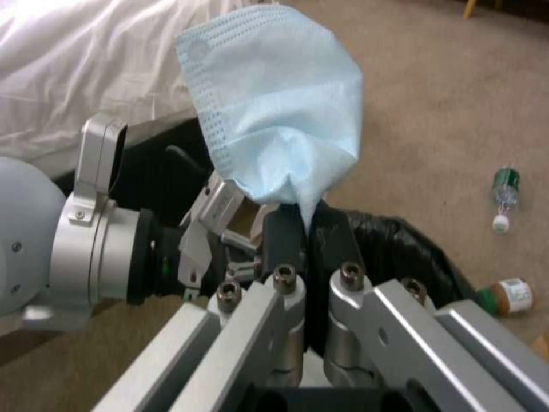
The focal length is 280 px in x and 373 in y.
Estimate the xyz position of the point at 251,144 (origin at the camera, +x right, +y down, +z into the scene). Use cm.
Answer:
(-0.9, -1.9, 11.2)

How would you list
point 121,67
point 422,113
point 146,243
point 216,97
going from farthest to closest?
point 422,113 → point 121,67 → point 146,243 → point 216,97

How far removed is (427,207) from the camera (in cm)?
82.9

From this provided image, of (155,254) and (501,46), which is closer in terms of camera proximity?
(155,254)

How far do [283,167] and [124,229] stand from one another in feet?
0.645

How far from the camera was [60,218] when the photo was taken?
0.231 meters

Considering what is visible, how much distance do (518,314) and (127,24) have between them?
3.123 ft

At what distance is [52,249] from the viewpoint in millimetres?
225

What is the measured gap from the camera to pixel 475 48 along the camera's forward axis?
1.323 metres

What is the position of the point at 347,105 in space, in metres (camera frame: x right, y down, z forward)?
(0.029, -0.031, 0.111)

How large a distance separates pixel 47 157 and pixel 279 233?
672 millimetres

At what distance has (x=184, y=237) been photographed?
26.4 centimetres

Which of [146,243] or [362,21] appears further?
[362,21]

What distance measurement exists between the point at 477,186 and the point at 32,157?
1.140m

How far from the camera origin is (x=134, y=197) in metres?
0.709

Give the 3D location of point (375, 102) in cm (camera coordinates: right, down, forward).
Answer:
(44.3, -34.6, 121.6)

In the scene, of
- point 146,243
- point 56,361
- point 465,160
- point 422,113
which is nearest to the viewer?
point 146,243

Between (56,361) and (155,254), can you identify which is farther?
(56,361)

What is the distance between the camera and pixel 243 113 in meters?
0.112

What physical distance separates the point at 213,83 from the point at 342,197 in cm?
84.4

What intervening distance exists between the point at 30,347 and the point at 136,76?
68.3cm

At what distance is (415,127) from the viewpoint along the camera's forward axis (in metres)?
1.064

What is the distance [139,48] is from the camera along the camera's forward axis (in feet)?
1.913
